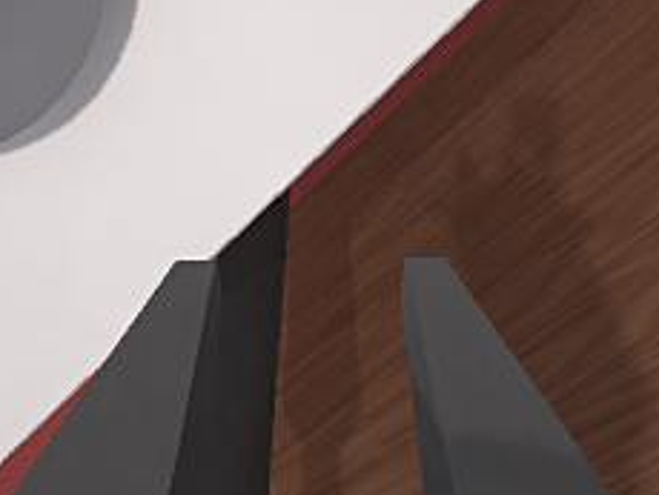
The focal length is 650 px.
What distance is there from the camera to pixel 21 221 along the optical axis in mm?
249

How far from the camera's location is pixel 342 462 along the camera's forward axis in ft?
2.349

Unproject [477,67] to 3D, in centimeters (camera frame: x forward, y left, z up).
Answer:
(97.5, -22.8, 27.9)

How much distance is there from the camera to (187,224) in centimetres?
25.0

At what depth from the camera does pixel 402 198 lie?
0.929m

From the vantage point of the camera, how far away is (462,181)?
0.830 m

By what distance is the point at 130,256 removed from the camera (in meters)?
0.259

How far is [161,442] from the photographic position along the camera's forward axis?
0.073 meters

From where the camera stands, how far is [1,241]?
25.4 centimetres

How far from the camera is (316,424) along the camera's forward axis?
790 millimetres
